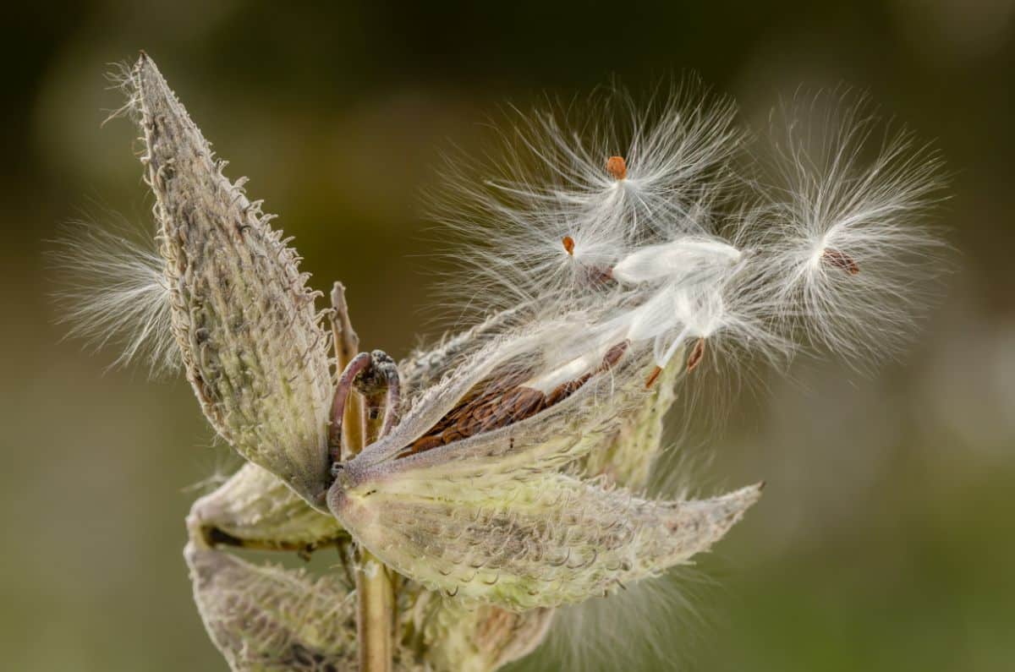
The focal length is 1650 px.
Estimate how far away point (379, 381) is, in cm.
31.6
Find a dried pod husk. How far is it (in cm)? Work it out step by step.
Location: (233, 298)
Endpoints: (142, 55), (309, 499)
Span in pixels = √((309 - 142)² + (499 - 55)²) = 474 px
Real span ≈ 8.8 cm
Depth = focal length × real span / span in pixels = 1650 × 8.8 / 474 = 30.6 cm
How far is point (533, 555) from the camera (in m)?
0.314
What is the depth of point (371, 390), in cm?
31.8
